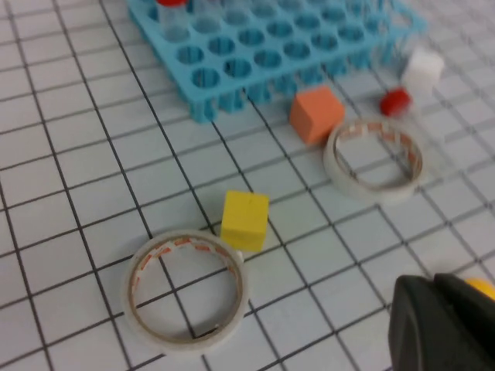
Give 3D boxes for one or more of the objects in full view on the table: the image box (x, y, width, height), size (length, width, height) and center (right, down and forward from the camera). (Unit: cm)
1. yellow cube: [220, 191, 49, 61]; [3.5, 3.3, 3.6]; [-0.3, 3.1, 37.0] cm
2. white tape ring: [121, 230, 127, 125]; [9.0, 8.7, 1.8]; [-4.5, 7.8, 34.3] cm
3. orange cube: [289, 86, 56, 59]; [3.8, 3.8, 3.5]; [6.4, -6.3, 44.5] cm

